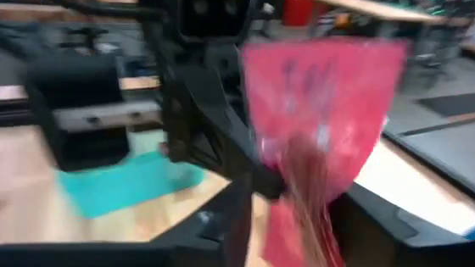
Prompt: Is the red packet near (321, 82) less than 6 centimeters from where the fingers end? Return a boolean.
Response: True

